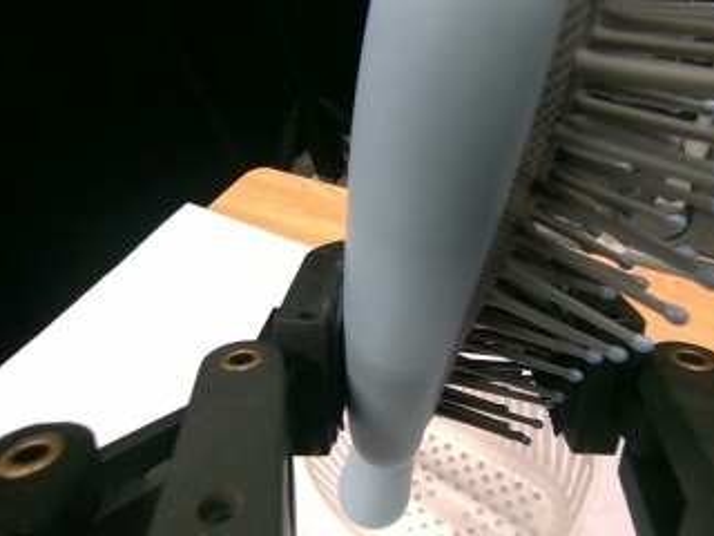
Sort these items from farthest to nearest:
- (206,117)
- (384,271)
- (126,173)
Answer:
(206,117)
(126,173)
(384,271)

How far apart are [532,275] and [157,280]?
458 millimetres

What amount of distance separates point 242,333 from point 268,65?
1215 millimetres

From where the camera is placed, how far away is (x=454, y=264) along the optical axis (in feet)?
0.193

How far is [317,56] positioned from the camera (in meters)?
1.391

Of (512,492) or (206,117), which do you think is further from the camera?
(206,117)

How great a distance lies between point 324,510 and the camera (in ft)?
0.959

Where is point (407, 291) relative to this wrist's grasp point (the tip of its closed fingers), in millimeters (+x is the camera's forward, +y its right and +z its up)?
(-49, -12, 5)

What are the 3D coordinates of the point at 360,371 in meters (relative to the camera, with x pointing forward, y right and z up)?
(0.078, 0.001, -0.017)

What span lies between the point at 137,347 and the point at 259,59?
3.837ft

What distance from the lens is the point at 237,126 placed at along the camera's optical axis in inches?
54.92

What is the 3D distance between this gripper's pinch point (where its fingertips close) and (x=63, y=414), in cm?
39.2

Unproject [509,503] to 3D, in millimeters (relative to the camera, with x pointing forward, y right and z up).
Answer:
(264, 86, -132)

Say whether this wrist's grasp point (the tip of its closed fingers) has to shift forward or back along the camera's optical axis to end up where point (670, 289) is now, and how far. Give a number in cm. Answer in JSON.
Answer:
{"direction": "forward", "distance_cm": 23.7}

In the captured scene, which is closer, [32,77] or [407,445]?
[407,445]

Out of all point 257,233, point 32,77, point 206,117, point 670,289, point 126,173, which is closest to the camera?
point 670,289

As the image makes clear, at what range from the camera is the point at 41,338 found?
463 millimetres

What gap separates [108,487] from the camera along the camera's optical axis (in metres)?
0.066

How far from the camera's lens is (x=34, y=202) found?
1008 mm

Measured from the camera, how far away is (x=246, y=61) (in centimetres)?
135.2

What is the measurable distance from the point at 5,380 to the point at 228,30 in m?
1.107

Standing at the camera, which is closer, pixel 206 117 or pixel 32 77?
pixel 32 77

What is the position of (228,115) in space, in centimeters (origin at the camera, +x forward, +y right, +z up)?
(136.2, -34.8, 42.0)

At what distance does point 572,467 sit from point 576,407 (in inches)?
8.74

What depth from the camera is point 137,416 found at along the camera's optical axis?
37.6cm

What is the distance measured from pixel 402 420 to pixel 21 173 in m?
1.124

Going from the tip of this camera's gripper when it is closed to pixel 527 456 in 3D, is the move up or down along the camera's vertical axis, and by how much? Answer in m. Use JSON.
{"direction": "down", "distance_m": 0.102}
